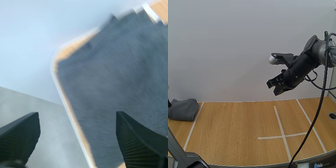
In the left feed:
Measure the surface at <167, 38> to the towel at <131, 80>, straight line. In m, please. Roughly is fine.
0.10 m.
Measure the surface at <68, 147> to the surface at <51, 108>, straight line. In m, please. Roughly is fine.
0.25 m.
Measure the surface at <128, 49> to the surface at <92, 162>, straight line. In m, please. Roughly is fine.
0.19 m.
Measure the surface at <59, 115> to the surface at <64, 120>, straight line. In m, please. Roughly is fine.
0.04 m.
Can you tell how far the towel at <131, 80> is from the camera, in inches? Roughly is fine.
9 in.
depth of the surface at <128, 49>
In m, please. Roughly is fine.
0.24 m.
